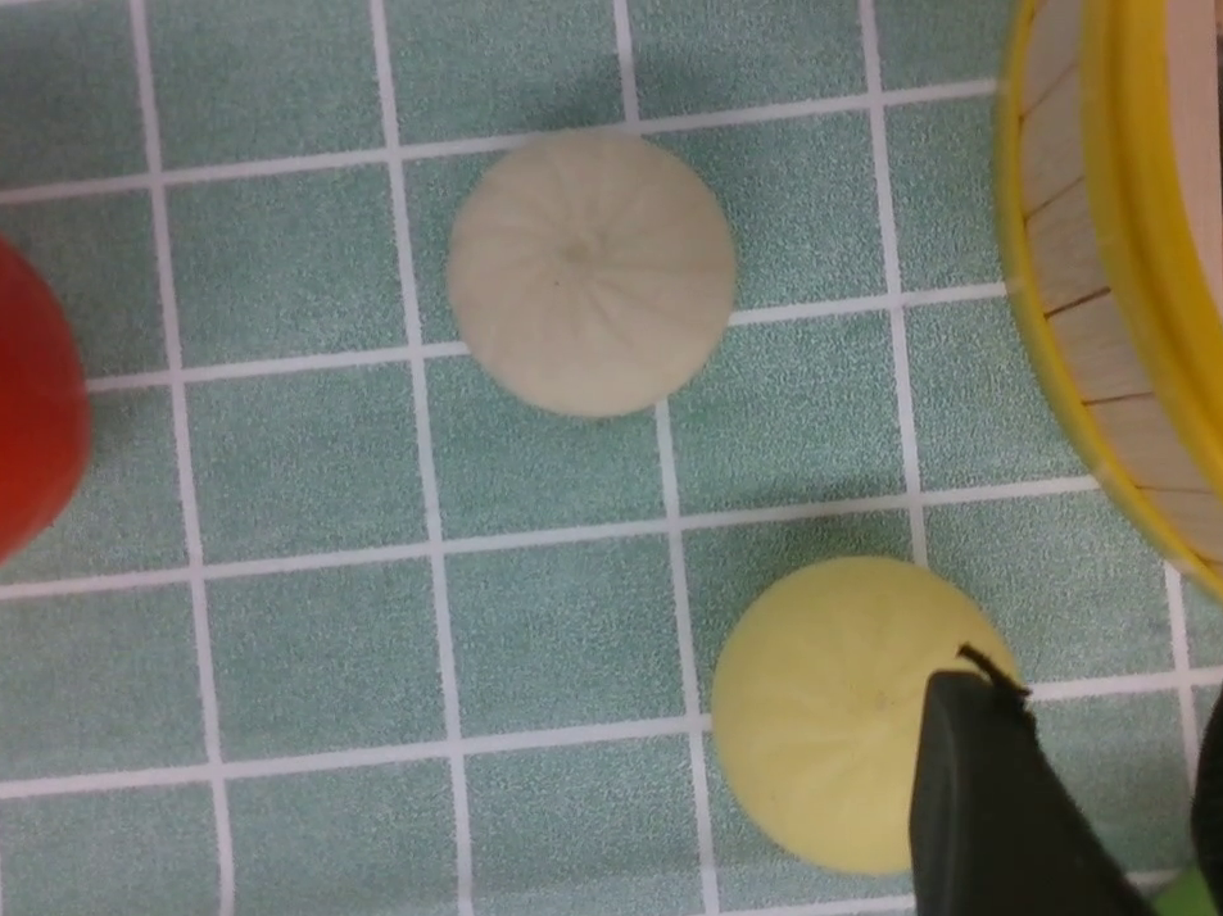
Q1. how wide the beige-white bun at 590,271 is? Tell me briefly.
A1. Best guess: 2.0 in.

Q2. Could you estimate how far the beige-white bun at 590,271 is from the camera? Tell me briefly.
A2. Close to 7.5 in.

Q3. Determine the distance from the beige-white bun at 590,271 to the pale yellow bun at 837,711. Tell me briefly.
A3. Straight line: 3.2 in.

